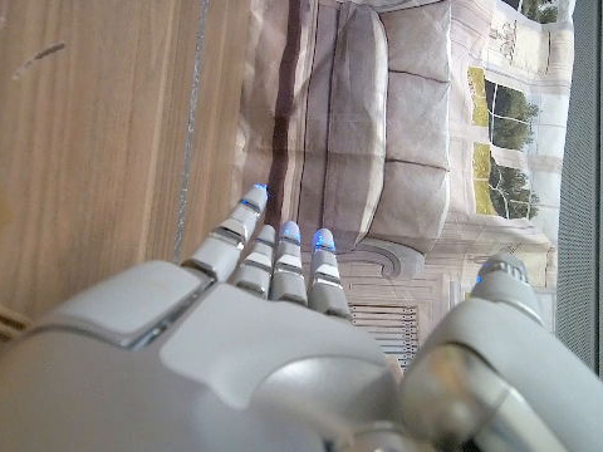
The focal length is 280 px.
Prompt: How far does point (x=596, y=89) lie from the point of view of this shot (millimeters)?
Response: roughly 1189mm

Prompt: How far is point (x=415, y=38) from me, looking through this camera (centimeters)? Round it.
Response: roughly 61cm

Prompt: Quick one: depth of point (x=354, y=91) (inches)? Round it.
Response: roughly 23in

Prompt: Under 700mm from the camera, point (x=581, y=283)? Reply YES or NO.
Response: NO

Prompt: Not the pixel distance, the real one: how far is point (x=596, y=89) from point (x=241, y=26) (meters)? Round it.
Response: roughly 1.57m

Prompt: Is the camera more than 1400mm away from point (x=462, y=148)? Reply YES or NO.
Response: NO

